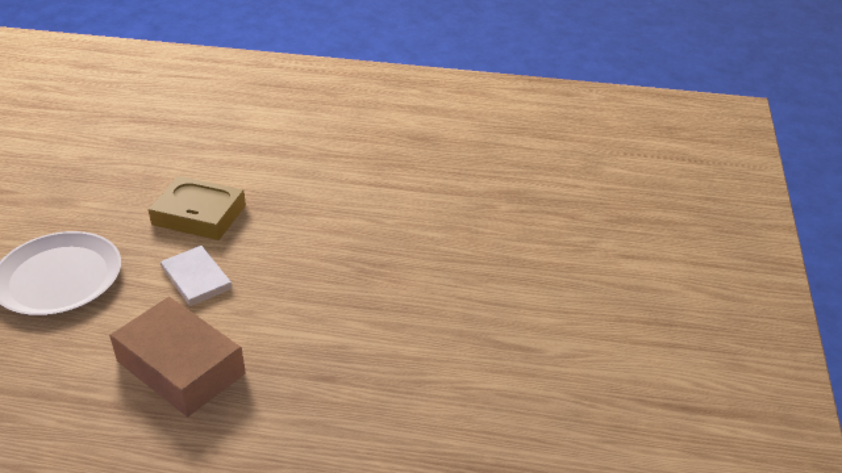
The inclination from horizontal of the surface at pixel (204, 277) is 0°.
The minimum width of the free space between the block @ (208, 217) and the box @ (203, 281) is 2.3 centimetres.
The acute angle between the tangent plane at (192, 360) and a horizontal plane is 0°.
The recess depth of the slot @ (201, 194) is 0.3 centimetres.
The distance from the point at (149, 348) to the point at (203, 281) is 12.7 centimetres.
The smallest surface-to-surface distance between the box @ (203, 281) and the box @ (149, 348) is 2.5 centimetres.
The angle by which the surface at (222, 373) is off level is 90°.
